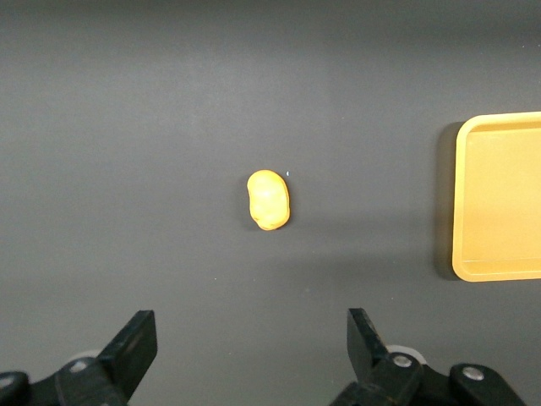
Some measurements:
Query: In the gripper's own coordinates, how far up or down is the potato from its approach axis in cm? Number only. Count up as positive.
Result: 4.4
Query: Along the approach direction, how far is the potato past the fingertips in cm? Number only.
Result: 33.4
